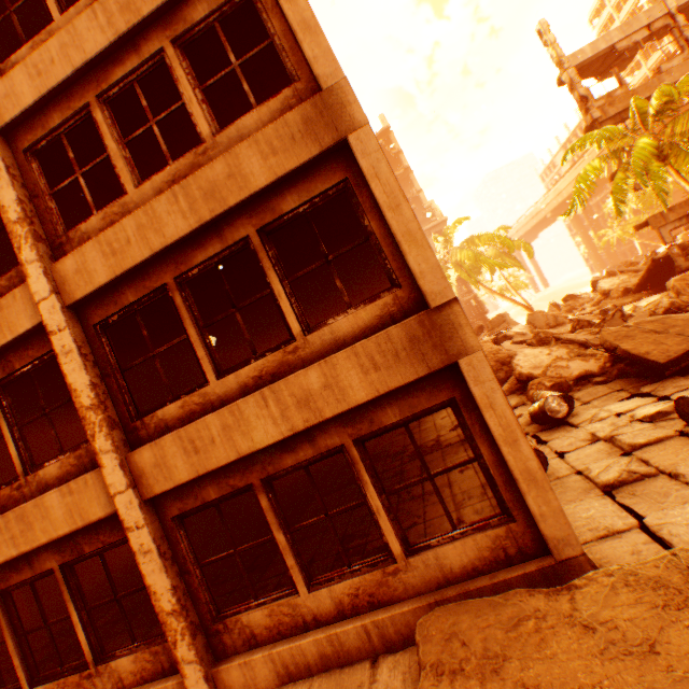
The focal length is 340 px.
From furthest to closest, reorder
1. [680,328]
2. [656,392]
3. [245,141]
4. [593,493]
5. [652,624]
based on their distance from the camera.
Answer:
[680,328]
[656,392]
[593,493]
[245,141]
[652,624]

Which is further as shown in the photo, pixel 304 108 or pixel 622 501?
pixel 622 501

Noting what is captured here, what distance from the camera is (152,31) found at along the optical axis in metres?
4.88

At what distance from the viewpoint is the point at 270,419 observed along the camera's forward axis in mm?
4406

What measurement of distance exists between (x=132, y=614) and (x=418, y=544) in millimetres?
7345

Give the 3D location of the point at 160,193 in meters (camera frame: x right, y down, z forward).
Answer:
(-2.59, -2.13, 4.86)

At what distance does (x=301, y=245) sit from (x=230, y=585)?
698 cm

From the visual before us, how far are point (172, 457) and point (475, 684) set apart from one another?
13.4ft

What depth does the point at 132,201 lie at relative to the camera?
4.95 metres

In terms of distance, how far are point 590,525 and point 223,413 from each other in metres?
5.03

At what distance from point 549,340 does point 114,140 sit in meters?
13.7

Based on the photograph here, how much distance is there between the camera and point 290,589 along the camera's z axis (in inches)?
181

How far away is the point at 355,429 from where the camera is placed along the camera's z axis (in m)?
4.32

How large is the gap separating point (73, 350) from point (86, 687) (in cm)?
505

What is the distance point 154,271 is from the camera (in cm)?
489

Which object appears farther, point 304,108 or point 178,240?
point 178,240

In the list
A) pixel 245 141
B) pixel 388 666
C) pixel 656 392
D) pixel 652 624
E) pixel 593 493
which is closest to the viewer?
pixel 652 624

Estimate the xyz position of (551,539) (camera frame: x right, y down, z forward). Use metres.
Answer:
(2.27, 2.14, 3.77)

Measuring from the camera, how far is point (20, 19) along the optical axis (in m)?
6.69

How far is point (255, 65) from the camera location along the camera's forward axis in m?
6.37

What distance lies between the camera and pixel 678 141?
12.1 meters

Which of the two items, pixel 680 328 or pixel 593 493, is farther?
pixel 680 328

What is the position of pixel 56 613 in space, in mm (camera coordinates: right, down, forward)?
(-8588, 8010, 10273)
